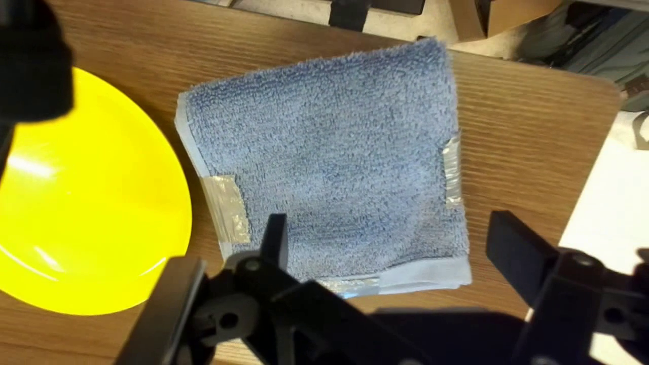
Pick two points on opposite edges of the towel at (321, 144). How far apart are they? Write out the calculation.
True size ≈ 17.4 cm
Edges: (307, 61), (348, 296)
Apparent size = √((348 − 307)² + (296 − 61)²) = 239 px
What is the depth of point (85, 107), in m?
0.254
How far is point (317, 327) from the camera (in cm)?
8.2
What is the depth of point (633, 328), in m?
0.112
